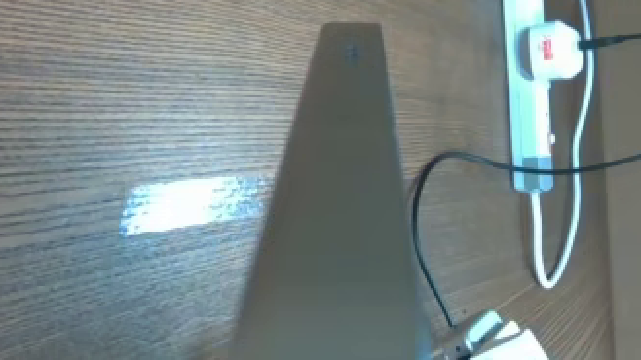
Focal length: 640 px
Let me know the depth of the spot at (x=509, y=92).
22.4in
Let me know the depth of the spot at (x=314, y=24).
12.9in
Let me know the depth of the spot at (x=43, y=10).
8.1in
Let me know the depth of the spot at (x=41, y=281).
7.9in
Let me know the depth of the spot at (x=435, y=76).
17.5in
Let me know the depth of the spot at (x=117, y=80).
8.9in
